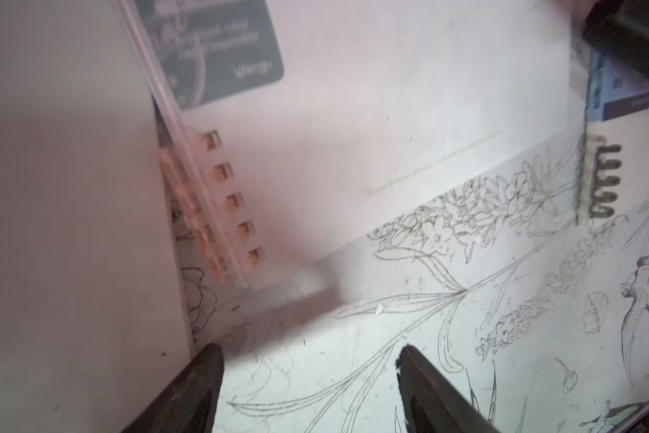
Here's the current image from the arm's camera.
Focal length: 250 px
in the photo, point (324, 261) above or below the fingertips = above
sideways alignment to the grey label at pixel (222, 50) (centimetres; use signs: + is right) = -2.7
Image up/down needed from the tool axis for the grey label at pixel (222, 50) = up
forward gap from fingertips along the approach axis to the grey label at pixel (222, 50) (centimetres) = 2.6
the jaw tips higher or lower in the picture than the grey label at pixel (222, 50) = lower
